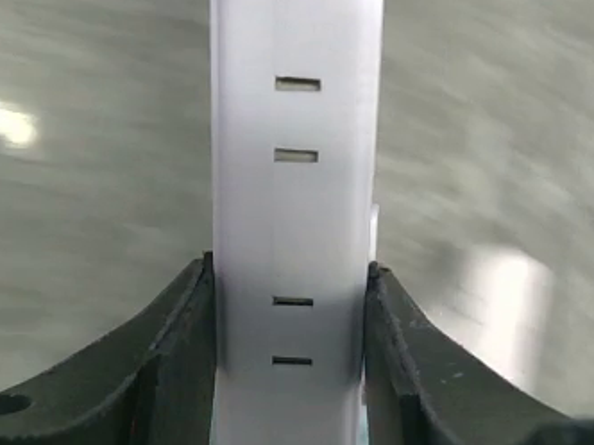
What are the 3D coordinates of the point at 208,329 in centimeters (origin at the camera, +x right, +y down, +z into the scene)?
(-1.6, 1.9, 12.6)

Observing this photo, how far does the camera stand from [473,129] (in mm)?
451

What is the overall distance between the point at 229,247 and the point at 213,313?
0.013 m

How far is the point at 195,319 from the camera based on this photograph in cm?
11.4

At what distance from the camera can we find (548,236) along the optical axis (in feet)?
1.594

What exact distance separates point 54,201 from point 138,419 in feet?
0.943

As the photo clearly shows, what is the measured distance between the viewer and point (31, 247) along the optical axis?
0.348 metres

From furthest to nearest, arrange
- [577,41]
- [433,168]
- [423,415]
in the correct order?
[577,41] → [433,168] → [423,415]

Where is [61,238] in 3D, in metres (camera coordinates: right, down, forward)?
(-0.117, 0.008, 0.353)

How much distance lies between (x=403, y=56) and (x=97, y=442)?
386 millimetres

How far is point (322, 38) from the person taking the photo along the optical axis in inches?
4.56

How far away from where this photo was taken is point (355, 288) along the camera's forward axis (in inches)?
5.23

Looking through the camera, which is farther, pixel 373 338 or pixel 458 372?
pixel 373 338

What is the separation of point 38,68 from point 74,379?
0.290 metres

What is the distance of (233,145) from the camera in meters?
0.123

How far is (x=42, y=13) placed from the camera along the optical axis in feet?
1.114

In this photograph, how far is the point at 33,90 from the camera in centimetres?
34.1

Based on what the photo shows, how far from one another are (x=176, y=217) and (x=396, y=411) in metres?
0.298

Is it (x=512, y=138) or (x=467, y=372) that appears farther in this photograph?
(x=512, y=138)

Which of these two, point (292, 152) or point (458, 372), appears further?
point (292, 152)

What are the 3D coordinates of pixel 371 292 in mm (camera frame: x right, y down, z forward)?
(14, 13, 131)

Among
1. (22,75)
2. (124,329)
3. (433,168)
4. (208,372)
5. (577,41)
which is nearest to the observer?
(124,329)

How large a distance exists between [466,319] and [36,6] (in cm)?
31.6
